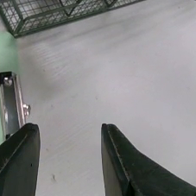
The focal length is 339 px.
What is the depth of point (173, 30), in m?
0.592
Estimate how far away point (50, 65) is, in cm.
46.3
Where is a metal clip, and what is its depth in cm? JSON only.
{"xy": [9, 105], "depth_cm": 41.2}
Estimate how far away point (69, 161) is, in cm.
42.3
